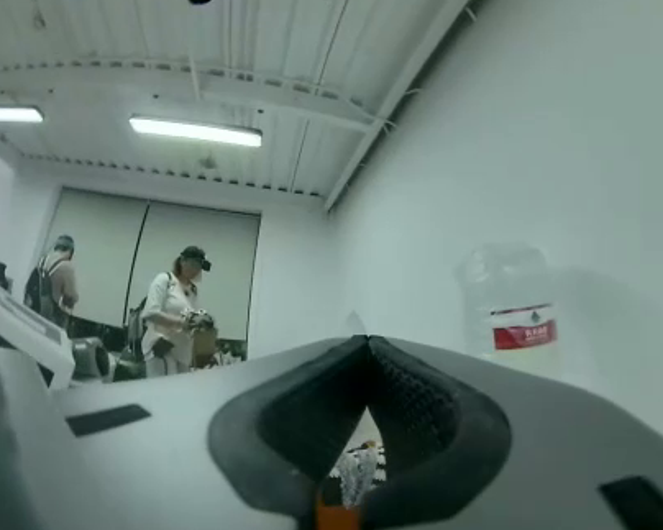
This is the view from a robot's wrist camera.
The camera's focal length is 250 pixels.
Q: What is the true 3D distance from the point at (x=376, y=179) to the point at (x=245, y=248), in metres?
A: 2.192 m
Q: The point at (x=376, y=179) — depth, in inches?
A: 85.8 in
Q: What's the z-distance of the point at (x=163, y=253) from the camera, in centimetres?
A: 327.7 cm
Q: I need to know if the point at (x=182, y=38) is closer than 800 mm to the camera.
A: No
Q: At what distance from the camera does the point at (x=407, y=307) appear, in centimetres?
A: 152.9 cm
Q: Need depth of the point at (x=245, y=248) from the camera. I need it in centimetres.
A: 352.1 cm
